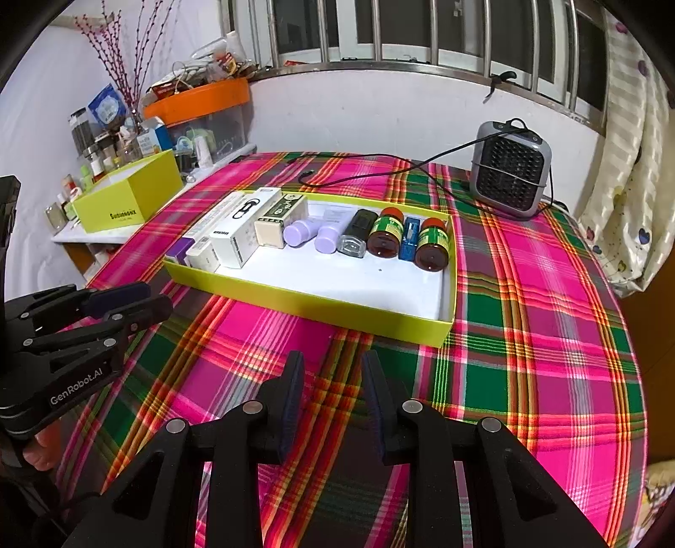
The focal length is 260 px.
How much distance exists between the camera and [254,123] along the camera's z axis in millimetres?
634

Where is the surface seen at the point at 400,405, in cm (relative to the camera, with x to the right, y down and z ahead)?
(2.2, 3.8, 7.8)

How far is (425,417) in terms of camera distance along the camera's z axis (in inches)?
2.78

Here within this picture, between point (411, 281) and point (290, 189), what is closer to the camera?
point (411, 281)

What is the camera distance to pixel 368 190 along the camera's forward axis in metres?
0.368

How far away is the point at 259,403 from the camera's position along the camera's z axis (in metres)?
0.078

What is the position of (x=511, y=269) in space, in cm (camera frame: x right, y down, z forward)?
(19.3, -2.3, 23.8)

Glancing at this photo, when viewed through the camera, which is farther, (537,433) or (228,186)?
(228,186)

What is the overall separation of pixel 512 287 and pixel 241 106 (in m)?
0.804

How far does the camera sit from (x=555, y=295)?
0.685ft

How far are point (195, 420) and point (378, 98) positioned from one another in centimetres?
72.0

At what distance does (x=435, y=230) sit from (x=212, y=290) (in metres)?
0.221

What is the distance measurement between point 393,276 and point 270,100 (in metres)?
0.668

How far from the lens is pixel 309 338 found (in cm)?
19.9

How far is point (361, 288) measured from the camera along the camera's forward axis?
229mm

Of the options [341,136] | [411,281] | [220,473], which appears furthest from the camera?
[341,136]

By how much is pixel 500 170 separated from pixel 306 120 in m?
0.538

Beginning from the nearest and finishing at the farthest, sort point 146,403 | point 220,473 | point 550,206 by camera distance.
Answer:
point 220,473
point 146,403
point 550,206

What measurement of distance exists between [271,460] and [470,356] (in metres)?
0.166

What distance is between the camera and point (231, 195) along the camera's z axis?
0.304 meters

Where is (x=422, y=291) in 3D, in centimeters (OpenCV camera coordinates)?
(7.7, 0.1, 22.3)

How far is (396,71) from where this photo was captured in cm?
45.7

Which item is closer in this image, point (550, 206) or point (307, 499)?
point (307, 499)
